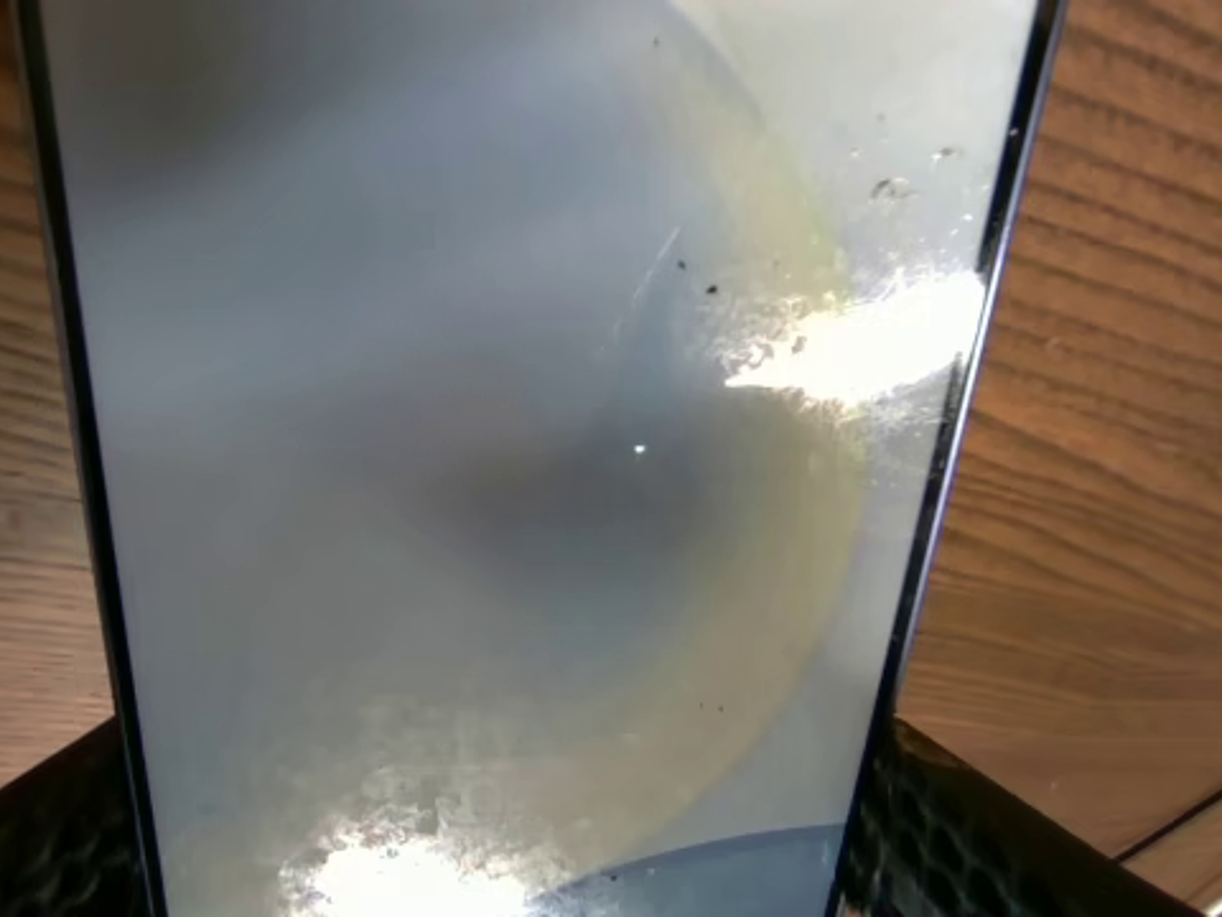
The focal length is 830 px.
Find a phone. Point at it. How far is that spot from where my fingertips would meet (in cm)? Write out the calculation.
Where the fingertips would meet: at (515, 753), depth ≈ 9.5 cm
Phone: at (525, 266), depth ≈ 6.3 cm
Ahead = object depth - fingertip depth = 6.3 - 9.5 = -3.2 cm
Right of the fingertips ≈ 0.1 cm
Down from the fingertips ≈ -4.8 cm
Total distance = sqrt(ahead^2 + right^2 + down^2) = sqrt((-3.2)^2 + 0.1^2 + (-4.8)^2) = 5.8 cm
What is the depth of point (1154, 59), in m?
0.147
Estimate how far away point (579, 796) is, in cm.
7.9
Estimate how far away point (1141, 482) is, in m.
0.222
